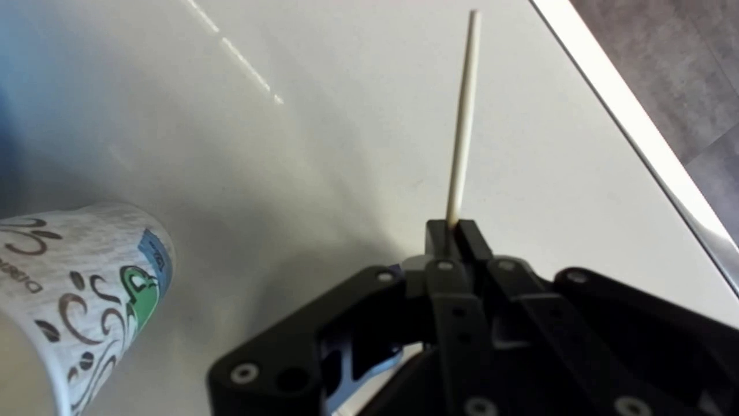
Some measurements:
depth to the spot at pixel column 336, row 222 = 22.3 cm.
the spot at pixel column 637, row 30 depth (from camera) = 103.5 cm.
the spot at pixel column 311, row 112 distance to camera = 21.0 cm.
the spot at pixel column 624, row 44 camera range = 104.2 cm.
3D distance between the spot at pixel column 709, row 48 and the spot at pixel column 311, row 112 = 125.9 cm.
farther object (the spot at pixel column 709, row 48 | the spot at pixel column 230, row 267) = The spot at pixel column 709, row 48.
